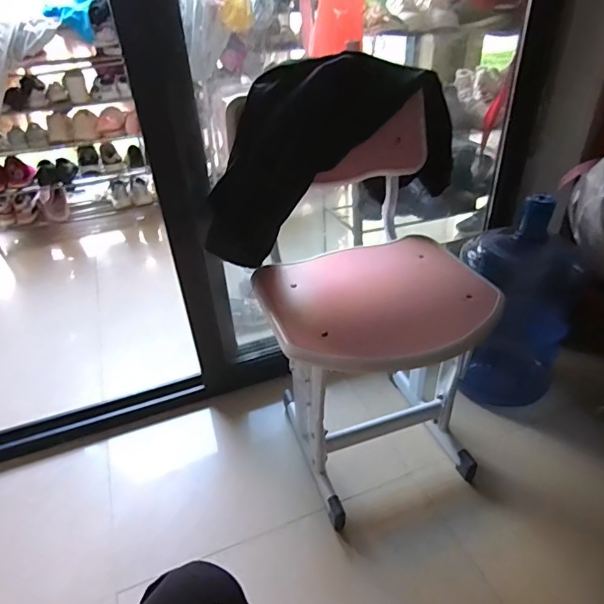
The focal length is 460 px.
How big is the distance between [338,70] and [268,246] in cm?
33.3

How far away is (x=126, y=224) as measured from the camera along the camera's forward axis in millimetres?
2189

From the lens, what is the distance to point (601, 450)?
987 millimetres

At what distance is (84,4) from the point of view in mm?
1672

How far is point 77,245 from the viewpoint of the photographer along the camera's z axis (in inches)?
85.00

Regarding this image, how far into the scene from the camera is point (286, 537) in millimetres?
876

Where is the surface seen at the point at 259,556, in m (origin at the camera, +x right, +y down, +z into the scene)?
(-0.078, 0.473, 0.851)

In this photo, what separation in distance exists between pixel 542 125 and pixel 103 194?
1.812m

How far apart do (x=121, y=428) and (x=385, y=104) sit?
93.7 centimetres

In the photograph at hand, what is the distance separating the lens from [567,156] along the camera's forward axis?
1.091 m

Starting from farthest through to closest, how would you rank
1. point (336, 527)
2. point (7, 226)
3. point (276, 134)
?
point (7, 226)
point (336, 527)
point (276, 134)

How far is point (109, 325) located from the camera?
91.03 inches

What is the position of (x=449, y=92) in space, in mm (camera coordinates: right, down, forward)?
(457, -651, 1420)

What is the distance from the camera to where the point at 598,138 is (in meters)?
1.039

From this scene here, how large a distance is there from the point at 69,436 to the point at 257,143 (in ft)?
2.730

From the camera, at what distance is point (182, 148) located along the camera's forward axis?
2.763 feet

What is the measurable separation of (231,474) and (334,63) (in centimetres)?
91.8

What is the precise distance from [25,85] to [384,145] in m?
1.646

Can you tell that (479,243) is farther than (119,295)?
No

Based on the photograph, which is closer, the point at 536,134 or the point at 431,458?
the point at 431,458

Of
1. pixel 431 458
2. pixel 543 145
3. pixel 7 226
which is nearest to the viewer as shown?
pixel 431 458

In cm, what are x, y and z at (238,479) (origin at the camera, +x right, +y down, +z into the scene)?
(-15.3, 42.6, 109.6)

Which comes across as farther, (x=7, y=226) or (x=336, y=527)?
(x=7, y=226)
